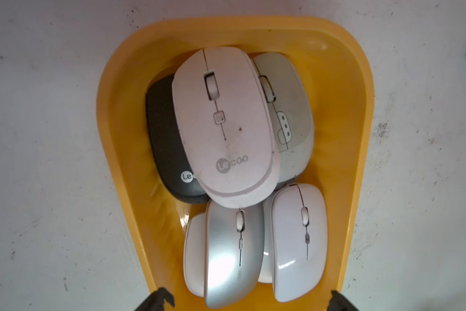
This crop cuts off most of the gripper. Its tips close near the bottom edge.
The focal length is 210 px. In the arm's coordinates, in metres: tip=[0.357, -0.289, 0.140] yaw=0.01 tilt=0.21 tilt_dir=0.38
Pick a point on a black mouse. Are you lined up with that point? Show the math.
Black mouse: pixel (180, 183)
Spot straight below the gripper: (224, 212)
Offset right in the picture ≈ -0.033 m
Offset up in the picture ≈ 0.021 m
Picture right, in the arm's axes = (cos(yaw), sin(yaw)) = (cos(0.01), sin(0.01)) = (1.000, 0.010)
Picture up, in the arm's axes = (-sin(yaw), cos(yaw)) = (-0.010, 1.000)
Move = offset right × picture right + offset up × picture up = -0.033 × (1.000, 0.010) + 0.021 × (-0.010, 1.000) = (-0.033, 0.021) m
Target = tip + move = (0.357, -0.289) + (-0.033, 0.021) = (0.324, -0.268) m
Distance to move = √((-0.033)² + 0.021²) = 0.039 m
Lined up (within 0.02 m)? 0.039 ≥ 0.02, so no
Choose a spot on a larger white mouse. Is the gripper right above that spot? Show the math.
Larger white mouse: pixel (222, 115)
Spot straight below the gripper: (224, 212)
Offset right in the picture ≈ 0.000 m
Offset up in the picture ≈ 0.071 m
Picture right, in the arm's axes = (cos(yaw), sin(yaw)) = (cos(0.01), sin(0.01)) = (1.000, 0.010)
Picture up, in the arm's axes = (-sin(yaw), cos(yaw)) = (-0.010, 1.000)
Move = offset right × picture right + offset up × picture up = 0.000 × (1.000, 0.010) + 0.071 × (-0.010, 1.000) = (-0.001, 0.071) m
Target = tip + move = (0.357, -0.289) + (-0.001, 0.071) = (0.356, -0.218) m
Distance to move = √((-0.001)² + 0.071²) = 0.071 m
Lined up (within 0.02 m)? 0.071 ≥ 0.02, so no
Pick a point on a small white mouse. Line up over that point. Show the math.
Small white mouse: pixel (299, 223)
Spot straight below the gripper: (224, 212)
Offset right in the picture ≈ 0.062 m
Offset up in the picture ≈ -0.014 m
Picture right, in the arm's axes = (cos(yaw), sin(yaw)) = (cos(0.01), sin(0.01)) = (1.000, 0.010)
Picture up, in the arm's axes = (-sin(yaw), cos(yaw)) = (-0.010, 1.000)
Move = offset right × picture right + offset up × picture up = 0.062 × (1.000, 0.010) + (-0.014) × (-0.010, 1.000) = (0.062, -0.013) m
Target = tip + move = (0.357, -0.289) + (0.062, -0.013) = (0.419, -0.302) m
Distance to move = √(0.062² + (-0.013)²) = 0.063 m
Lined up before moving (within 0.02 m)? 0.063 ≥ 0.02, so no
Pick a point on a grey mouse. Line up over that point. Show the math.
Grey mouse: pixel (235, 226)
Spot straight below the gripper: (224, 212)
Offset right in the picture ≈ 0.008 m
Offset up in the picture ≈ -0.012 m
Picture right, in the arm's axes = (cos(yaw), sin(yaw)) = (cos(0.01), sin(0.01)) = (1.000, 0.010)
Picture up, in the arm's axes = (-sin(yaw), cos(yaw)) = (-0.010, 1.000)
Move = offset right × picture right + offset up × picture up = 0.008 × (1.000, 0.010) + (-0.012) × (-0.010, 1.000) = (0.008, -0.012) m
Target = tip + move = (0.357, -0.289) + (0.008, -0.012) = (0.365, -0.301) m
Distance to move = √(0.008² + (-0.012)²) = 0.014 m
Lined up before moving (within 0.02 m)? 0.014 < 0.02, so yes
